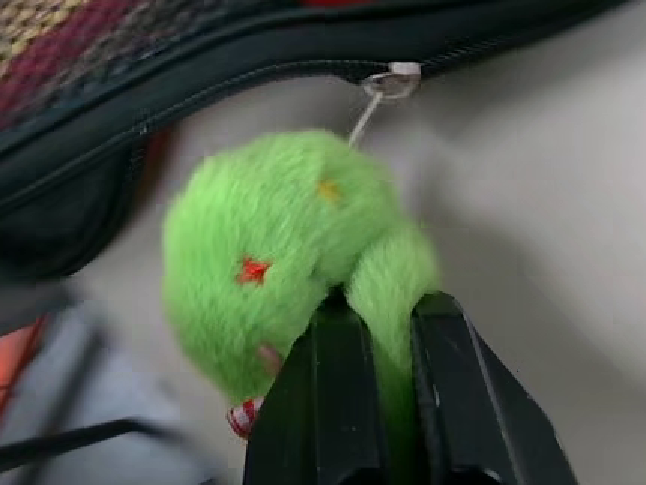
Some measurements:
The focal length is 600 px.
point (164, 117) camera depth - 12.9cm.
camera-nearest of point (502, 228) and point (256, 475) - Point (256, 475).
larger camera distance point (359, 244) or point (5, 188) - Point (5, 188).
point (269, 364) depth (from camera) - 8.7cm.
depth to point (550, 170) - 13.0cm.
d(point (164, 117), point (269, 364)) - 6.7cm.
